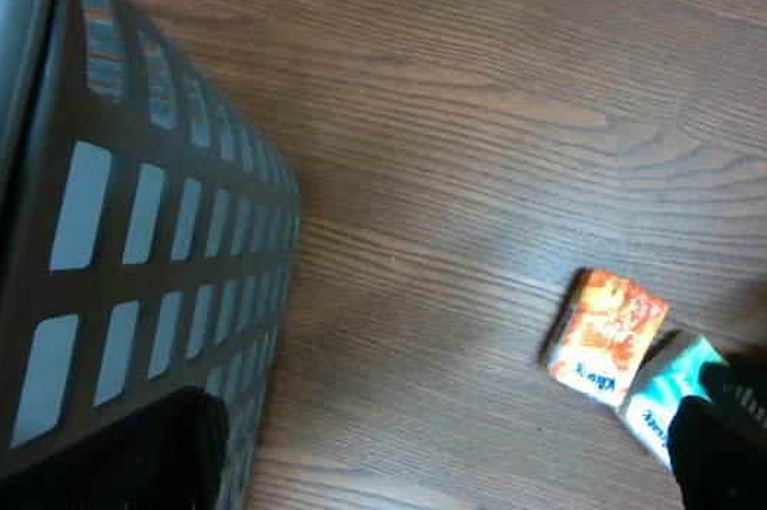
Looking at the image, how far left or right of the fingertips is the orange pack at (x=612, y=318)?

Right by 107 mm

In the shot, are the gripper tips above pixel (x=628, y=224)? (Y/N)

N

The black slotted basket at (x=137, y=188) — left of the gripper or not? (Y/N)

Y

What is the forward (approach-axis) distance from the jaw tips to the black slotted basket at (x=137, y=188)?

Roughly 41 mm

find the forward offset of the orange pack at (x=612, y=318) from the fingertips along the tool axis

Roughly 182 mm

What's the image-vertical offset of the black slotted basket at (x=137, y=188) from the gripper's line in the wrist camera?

Up by 34 mm

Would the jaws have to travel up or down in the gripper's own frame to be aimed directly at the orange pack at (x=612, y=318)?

Down

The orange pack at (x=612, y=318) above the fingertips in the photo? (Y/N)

Y

